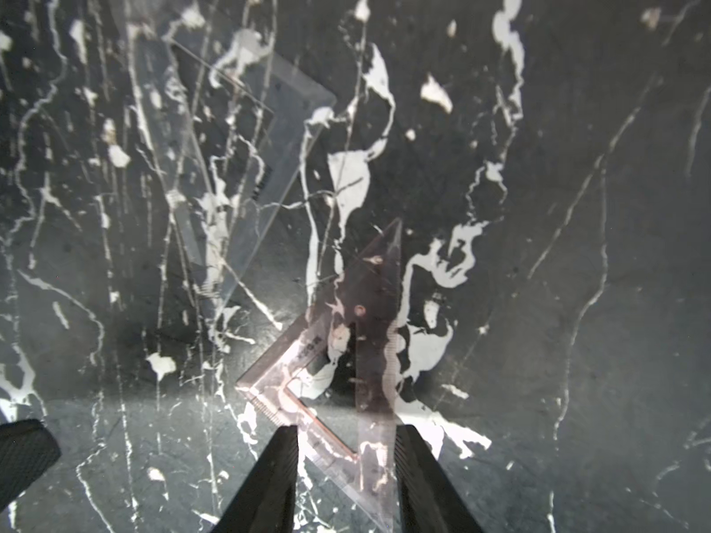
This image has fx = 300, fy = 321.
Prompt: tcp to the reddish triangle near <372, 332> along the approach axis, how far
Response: 28 millimeters

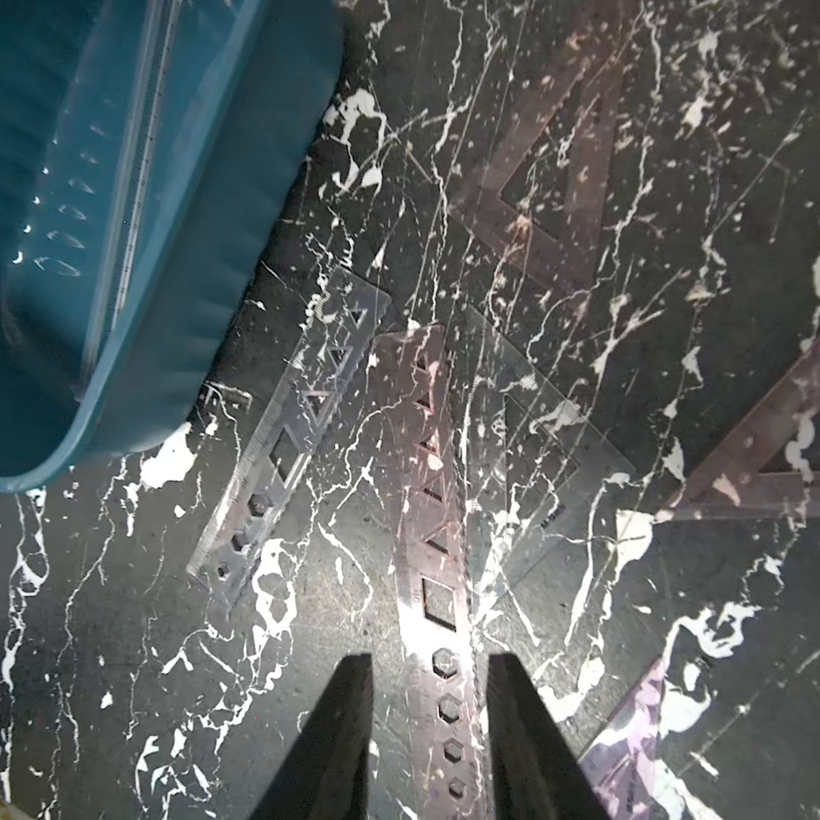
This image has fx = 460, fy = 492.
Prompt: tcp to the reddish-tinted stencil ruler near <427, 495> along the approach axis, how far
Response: 101 millimeters

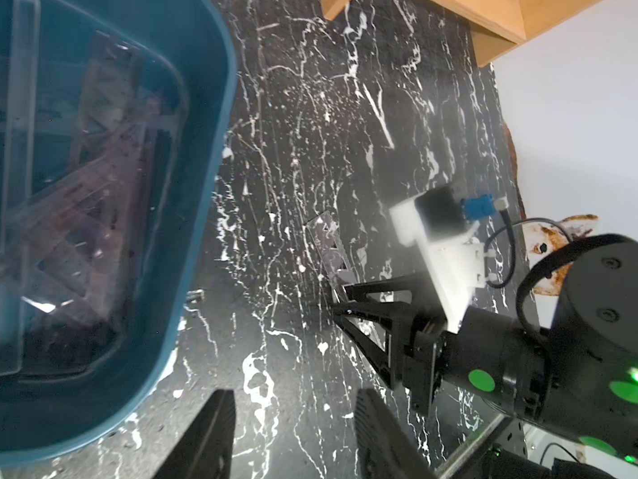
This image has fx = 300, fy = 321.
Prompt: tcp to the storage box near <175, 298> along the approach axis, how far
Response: 65 millimeters

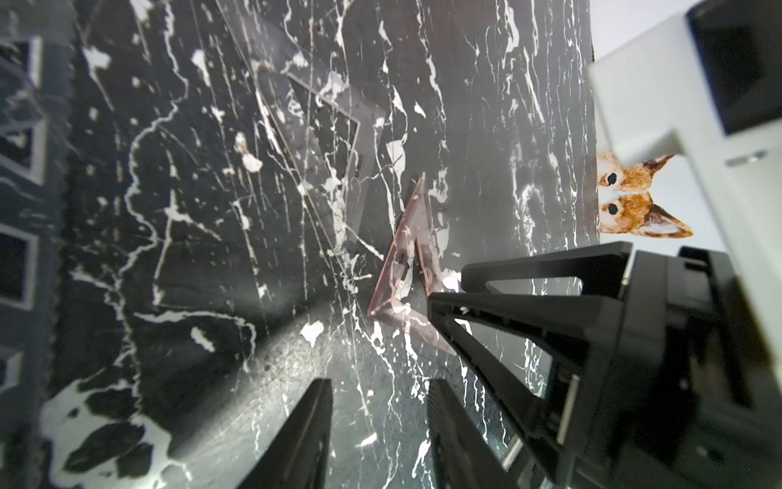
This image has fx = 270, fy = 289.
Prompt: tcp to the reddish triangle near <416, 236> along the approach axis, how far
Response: 90 millimeters

